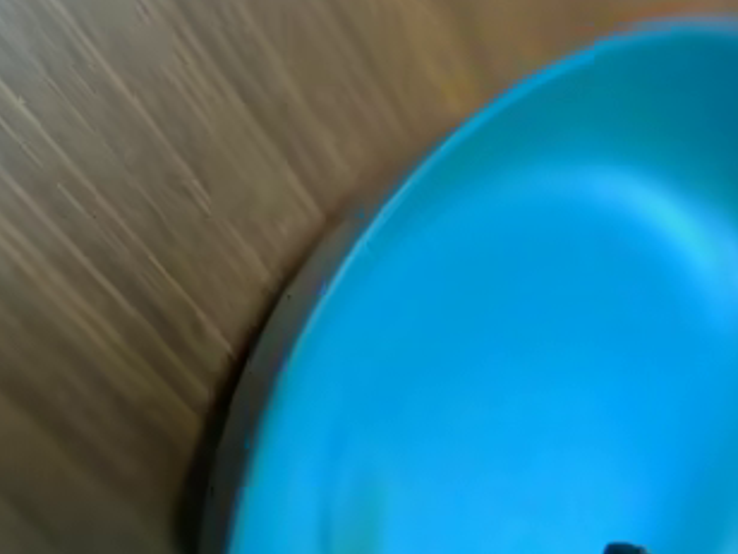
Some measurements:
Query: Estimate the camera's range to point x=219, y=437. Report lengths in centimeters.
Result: 15.4
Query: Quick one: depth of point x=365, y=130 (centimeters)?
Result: 16.3
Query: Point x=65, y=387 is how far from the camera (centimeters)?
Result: 13.7
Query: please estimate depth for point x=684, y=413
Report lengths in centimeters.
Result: 21.7
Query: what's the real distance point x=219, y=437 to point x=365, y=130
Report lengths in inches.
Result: 2.7
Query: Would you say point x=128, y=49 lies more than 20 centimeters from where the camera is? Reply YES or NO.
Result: NO
